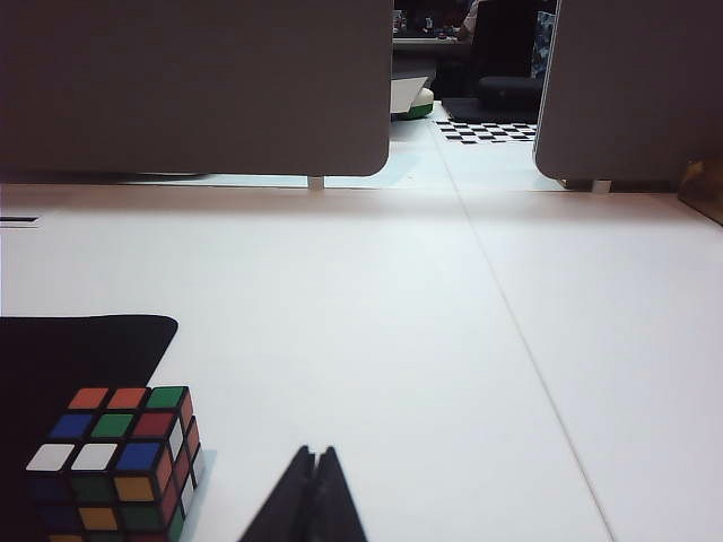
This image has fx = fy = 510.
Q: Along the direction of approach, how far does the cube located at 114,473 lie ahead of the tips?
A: 0.078 m along the approach axis.
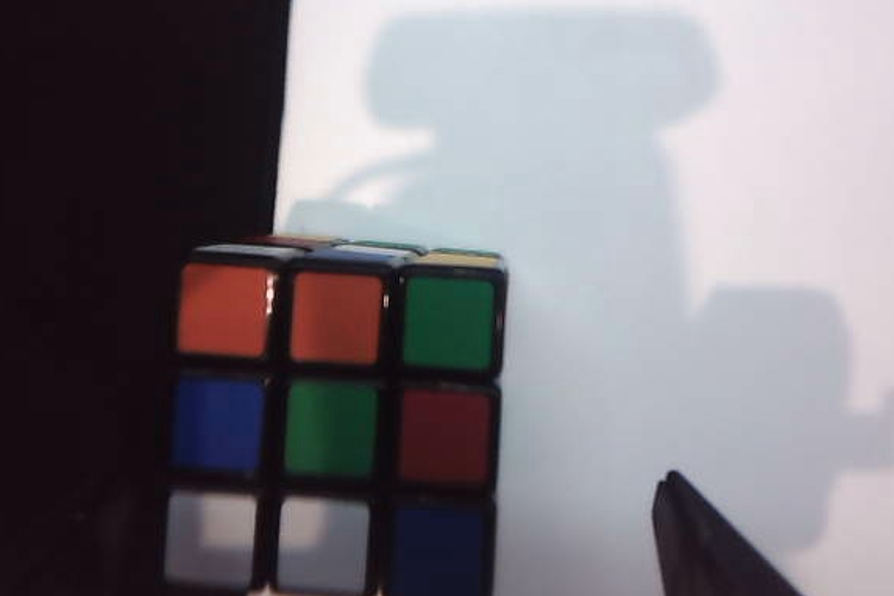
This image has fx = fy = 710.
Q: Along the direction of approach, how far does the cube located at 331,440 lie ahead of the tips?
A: 0.019 m along the approach axis.
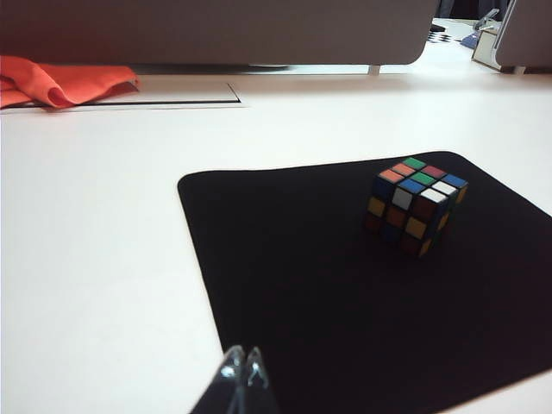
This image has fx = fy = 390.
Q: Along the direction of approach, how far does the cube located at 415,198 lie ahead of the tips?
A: 0.210 m along the approach axis.
